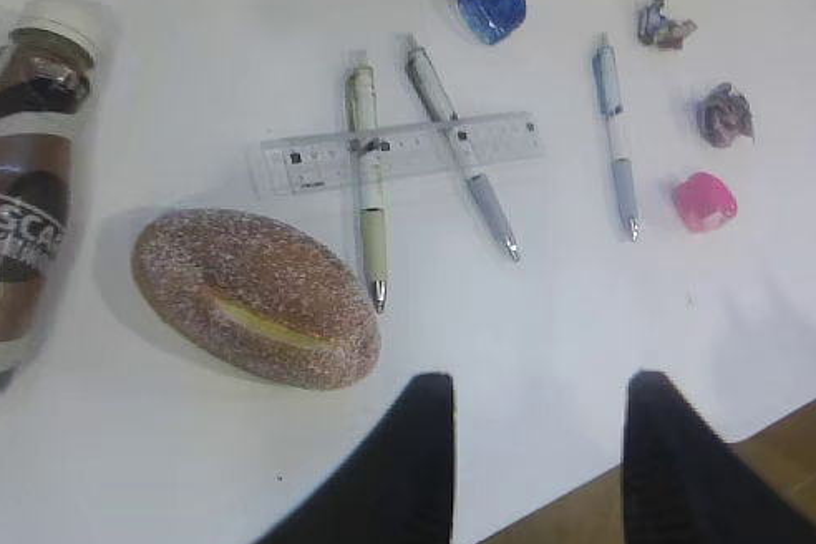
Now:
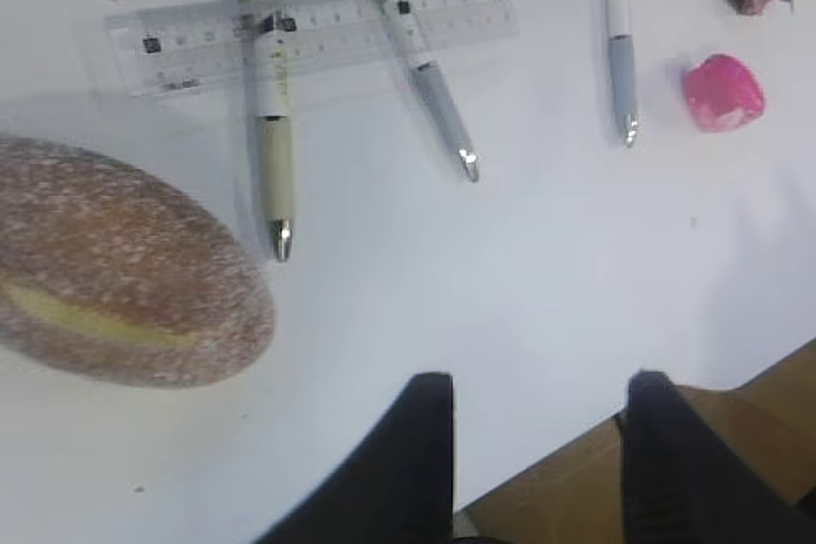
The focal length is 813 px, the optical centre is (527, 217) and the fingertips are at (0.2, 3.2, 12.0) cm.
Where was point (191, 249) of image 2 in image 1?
[334, 279]
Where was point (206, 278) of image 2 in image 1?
[342, 300]
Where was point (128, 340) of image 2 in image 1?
[292, 340]
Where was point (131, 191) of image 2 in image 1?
[297, 239]
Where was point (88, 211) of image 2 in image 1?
[272, 249]
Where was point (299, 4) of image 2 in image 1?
[391, 133]
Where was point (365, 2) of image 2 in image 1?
[436, 132]
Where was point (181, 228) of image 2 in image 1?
[327, 264]
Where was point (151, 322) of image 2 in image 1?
[307, 328]
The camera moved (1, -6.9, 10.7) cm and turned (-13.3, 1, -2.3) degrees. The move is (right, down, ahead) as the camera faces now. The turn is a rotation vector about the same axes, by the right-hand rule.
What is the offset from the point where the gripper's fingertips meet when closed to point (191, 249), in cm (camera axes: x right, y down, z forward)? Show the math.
Same point in image 1: (334, 279)
Lens distortion: small
With the camera's turn undone = (334, 279) rotated by (13.3, -1, 2.3) degrees = (318, 81)
Parallax in y = 81 - 249 = -168 px
Pixels from centre = 81 - 217 = -136 px
Depth = (focal length * move down - pixels from centre * move ahead) / parallax = (813 * (-6.9) - (-136) * 10.7) / (-168) = (-5609.7 - (-1455.2)) / (-168) = -4154.5 / (-168) = 24.7 cm
Right of the camera = (x - centre x) * depth / focal length = (191 - 527) * 24.7 / 813 = -10.2 cm
Down from the camera = (y - centre y) * depth / focal length = (249 - 217) * 24.7 / 813 = 1.0 cm
Offset = (right, down, depth) - fingertips = (-10.2, 1.0, 24.7) - (0.2, 3.2, 12.0) = (-10.4, -2.2, 12.7) cm
Is that point where the fingertips would close? no
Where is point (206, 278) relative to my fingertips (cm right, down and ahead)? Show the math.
Same point in image 1: (342, 300)
Lens distortion: small
With the camera's turn undone = (342, 300) rotated by (13.3, -1, 2.3) degrees = (327, 102)
Parallax in y = 102 - 278 = -176 px
Pixels from centre = 102 - 217 = -115 px
Depth = (focal length * move down - pixels from centre * move ahead) / parallax = (813 * (-6.9) - (-115) * 10.7) / (-176) = (-5609.7 - (-1230.5)) / (-176) = -4379.2 / (-176) = 24.9 cm
Right of the camera = (x - centre x) * depth / focal length = (206 - 527) * 24.9 / 813 = -9.8 cm
Down from the camera = (y - centre y) * depth / focal length = (278 - 217) * 24.9 / 813 = 1.9 cm
Offset = (right, down, depth) - fingertips = (-9.8, 1.9, 24.9) - (0.2, 3.2, 12.0) = (-10.0, -1.3, 12.9) cm
Is that point where the fingertips would close? no
